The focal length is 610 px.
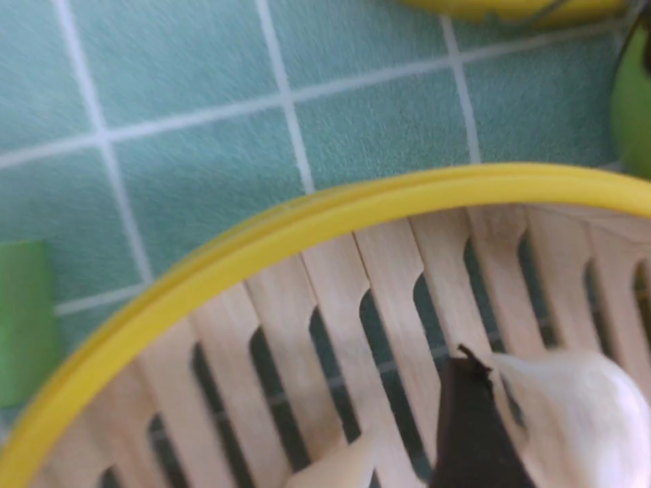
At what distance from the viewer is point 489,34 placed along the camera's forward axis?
16.1 cm

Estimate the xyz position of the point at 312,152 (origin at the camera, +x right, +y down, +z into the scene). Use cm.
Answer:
(-0.3, -2.4, 15.9)

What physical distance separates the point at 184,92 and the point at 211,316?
5.9 cm

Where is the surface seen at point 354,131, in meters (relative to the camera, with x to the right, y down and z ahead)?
(0.008, -0.029, 0.160)

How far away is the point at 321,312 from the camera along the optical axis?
5.64 inches

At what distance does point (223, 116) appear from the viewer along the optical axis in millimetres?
158

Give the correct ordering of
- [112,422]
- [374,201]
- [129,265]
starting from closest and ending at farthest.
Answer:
[374,201], [112,422], [129,265]

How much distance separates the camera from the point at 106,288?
0.157 m

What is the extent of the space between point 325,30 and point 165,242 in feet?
0.226

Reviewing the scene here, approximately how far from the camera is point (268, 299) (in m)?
0.142

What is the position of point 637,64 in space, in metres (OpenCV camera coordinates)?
(0.069, -0.040, 0.134)

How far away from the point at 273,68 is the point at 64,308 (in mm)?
80

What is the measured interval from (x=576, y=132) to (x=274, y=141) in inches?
3.19

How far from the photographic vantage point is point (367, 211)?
0.099 m

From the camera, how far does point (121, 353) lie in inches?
3.94

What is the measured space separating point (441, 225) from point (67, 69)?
10.0 centimetres

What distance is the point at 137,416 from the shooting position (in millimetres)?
138

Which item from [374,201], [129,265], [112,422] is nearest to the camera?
[374,201]

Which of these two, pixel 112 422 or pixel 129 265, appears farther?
pixel 129 265

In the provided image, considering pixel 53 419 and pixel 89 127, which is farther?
pixel 89 127

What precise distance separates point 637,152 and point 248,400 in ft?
0.346

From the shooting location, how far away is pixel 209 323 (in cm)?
14.0

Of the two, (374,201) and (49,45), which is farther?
(49,45)
